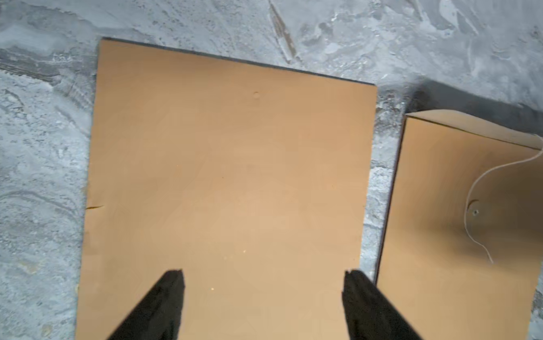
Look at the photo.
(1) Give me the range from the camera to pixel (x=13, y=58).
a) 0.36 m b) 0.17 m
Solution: b
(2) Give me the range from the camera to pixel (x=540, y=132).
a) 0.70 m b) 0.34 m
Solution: b
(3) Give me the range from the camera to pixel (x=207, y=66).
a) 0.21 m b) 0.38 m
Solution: a
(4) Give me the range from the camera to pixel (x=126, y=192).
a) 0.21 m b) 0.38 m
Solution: a
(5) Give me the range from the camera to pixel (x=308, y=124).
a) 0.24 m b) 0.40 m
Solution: a
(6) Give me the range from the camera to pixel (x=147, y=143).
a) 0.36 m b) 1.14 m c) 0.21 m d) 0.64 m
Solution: c
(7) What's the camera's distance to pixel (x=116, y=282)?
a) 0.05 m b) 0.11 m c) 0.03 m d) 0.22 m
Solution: d
